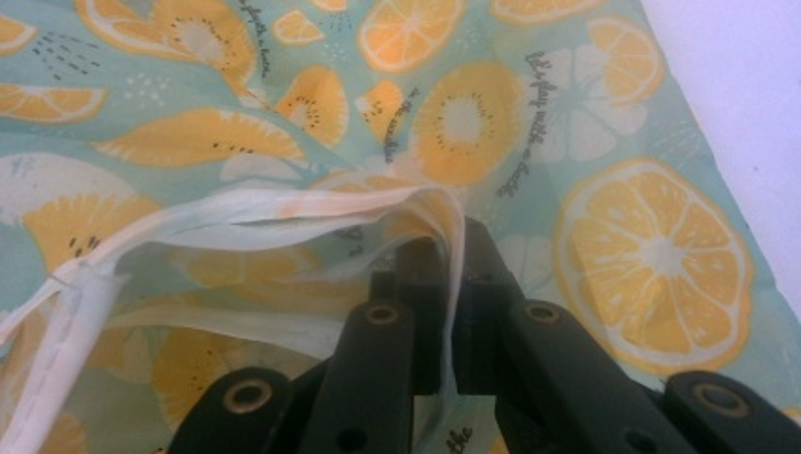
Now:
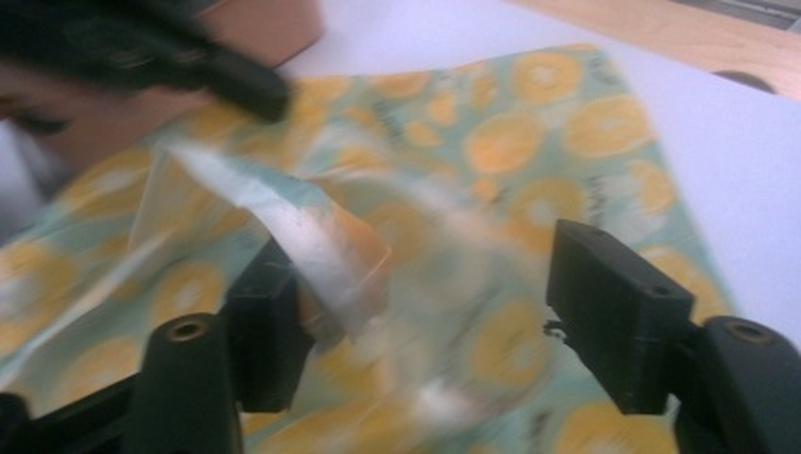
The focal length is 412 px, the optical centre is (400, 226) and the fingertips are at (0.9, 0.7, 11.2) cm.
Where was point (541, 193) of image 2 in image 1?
[461, 88]
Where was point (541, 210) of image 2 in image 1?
[461, 114]
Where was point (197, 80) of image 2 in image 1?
out of view
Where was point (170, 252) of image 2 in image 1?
out of view
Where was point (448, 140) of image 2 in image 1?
[336, 32]
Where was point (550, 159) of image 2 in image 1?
[475, 34]
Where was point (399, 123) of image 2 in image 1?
[268, 16]
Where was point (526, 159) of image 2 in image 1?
[442, 41]
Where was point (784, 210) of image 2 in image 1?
out of view
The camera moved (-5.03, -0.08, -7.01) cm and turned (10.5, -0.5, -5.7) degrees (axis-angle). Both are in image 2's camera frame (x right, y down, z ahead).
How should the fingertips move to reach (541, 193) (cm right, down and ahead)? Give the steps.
Same point in image 1: (461, 88)
Lens distortion: small
With the camera's turn undone = (461, 88) rotated by (-10.5, 0.5, 5.7) degrees = (471, 174)
Parallax in x = 471 - 541 = -70 px
Pixels from centre = 471 - 400 = 71 px
Depth = (focal length * move right - pixels from centre * move ahead) / parallax = (412 * (-5.03) - 71 * (-7.01)) / (-70) = (-2072.36 - (-497.71)) / (-70) = -1574.65 / (-70) = 22.5 cm
Right of the camera = (x - centre x) * depth / focal length = (541 - 400) * 22.5 / 412 = 7.7 cm
Down from the camera = (y - centre y) * depth / focal length = (193 - 226) * 22.5 / 412 = -1.8 cm
Offset = (right, down, depth) - fingertips = (7.7, -1.8, 22.5) - (0.9, 0.7, 11.2) = (6.8, -2.5, 11.3) cm
Between the fingers? no
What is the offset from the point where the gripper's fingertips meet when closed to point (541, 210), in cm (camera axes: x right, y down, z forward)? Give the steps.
Same point in image 1: (461, 114)
Lens distortion: small
With the camera's turn undone = (461, 114) rotated by (-10.5, 0.5, 5.7) degrees = (470, 198)
Parallax in x = 470 - 541 = -71 px
Pixels from centre = 470 - 400 = 70 px
Depth = (focal length * move right - pixels from centre * move ahead) / parallax = (412 * (-5.03) - 70 * (-7.01)) / (-71) = (-2072.36 - (-490.7)) / (-71) = -1581.66 / (-71) = 22.3 cm
Right of the camera = (x - centre x) * depth / focal length = (541 - 400) * 22.3 / 412 = 7.6 cm
Down from the camera = (y - centre y) * depth / focal length = (210 - 226) * 22.3 / 412 = -0.9 cm
Offset = (right, down, depth) - fingertips = (7.6, -0.9, 22.3) - (0.9, 0.7, 11.2) = (6.7, -1.6, 11.1) cm
Between the fingers? no
